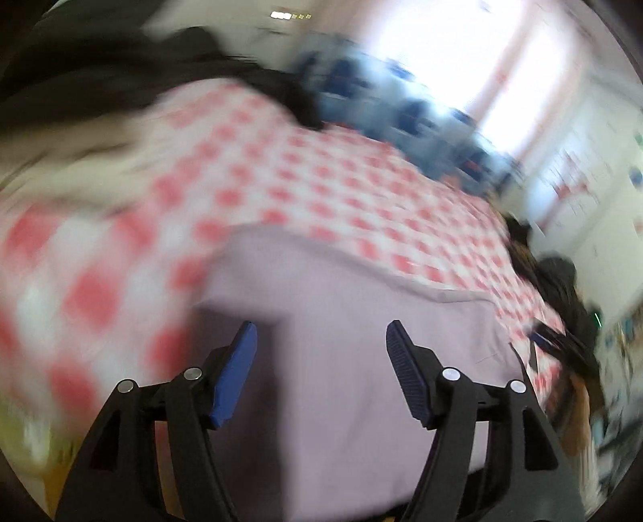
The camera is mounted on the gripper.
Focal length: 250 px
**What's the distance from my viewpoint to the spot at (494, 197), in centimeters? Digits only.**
134.2

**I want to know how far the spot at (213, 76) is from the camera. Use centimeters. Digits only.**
55.5

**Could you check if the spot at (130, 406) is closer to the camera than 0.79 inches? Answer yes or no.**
no

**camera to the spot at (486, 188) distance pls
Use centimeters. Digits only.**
134.7

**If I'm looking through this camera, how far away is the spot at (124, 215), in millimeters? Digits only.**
221

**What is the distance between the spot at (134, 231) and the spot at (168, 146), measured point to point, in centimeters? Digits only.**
22.6

